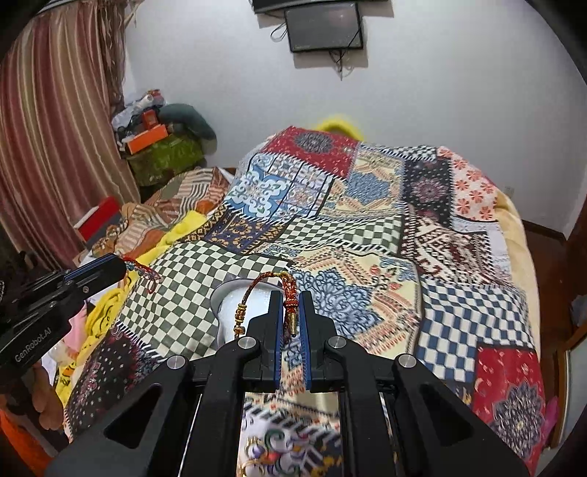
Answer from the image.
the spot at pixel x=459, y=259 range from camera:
301 mm.
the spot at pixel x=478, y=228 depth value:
374 mm.
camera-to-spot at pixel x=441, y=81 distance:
751 mm.
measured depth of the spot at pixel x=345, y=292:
260 mm.
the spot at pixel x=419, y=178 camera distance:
512 mm.
